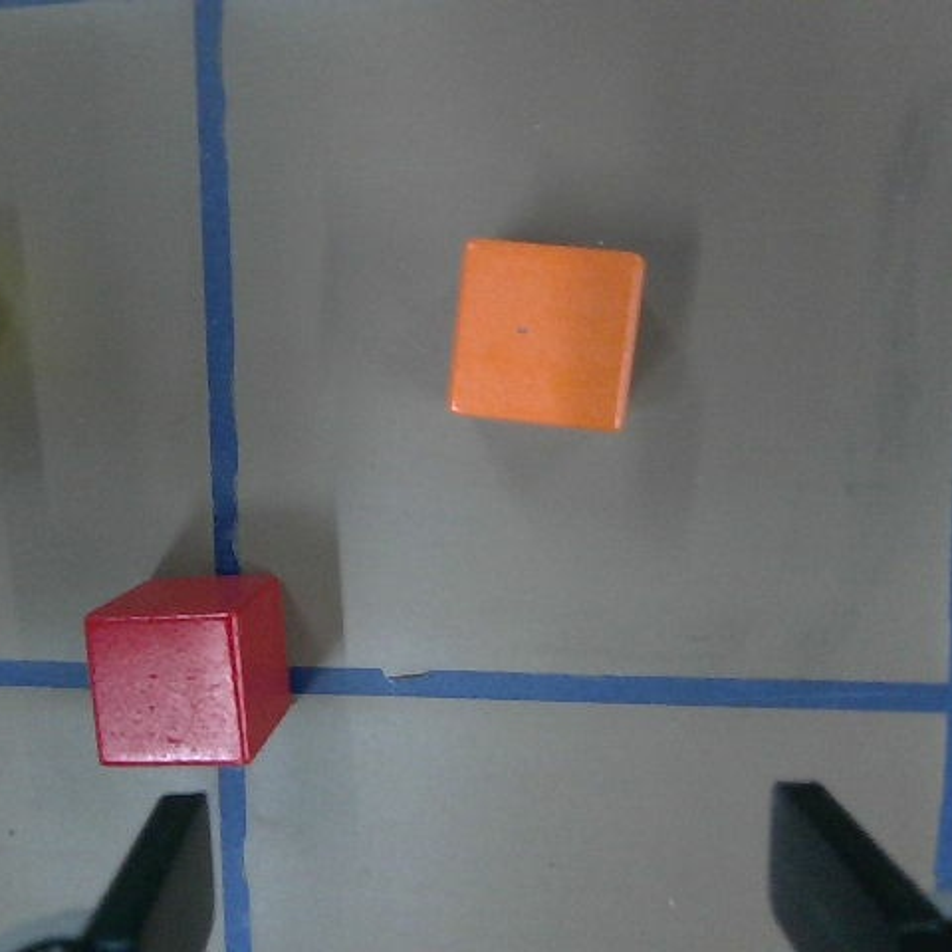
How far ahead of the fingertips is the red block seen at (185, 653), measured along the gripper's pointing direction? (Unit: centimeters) 11.8
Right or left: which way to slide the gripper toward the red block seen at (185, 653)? left
